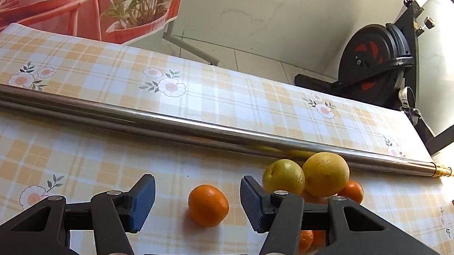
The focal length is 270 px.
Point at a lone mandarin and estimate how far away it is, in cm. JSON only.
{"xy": [208, 205], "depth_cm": 22.6}
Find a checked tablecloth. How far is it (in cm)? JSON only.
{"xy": [4, 161], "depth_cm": 22.2}
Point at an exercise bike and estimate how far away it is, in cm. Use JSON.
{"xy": [377, 58], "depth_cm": 102.8}
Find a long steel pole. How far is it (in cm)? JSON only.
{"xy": [129, 118], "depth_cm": 27.8}
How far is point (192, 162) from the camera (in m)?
0.288
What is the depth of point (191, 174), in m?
0.277
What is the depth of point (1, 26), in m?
0.440
